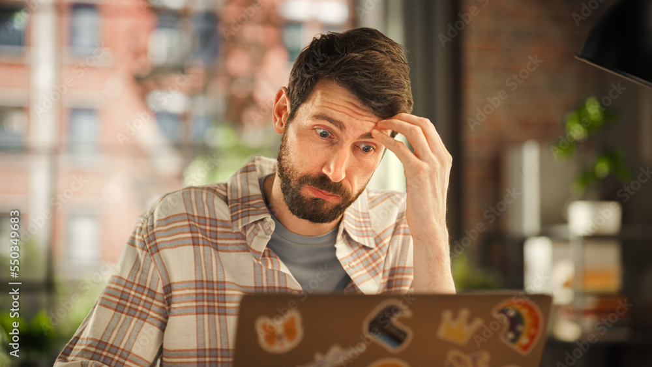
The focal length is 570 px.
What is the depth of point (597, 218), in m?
3.133
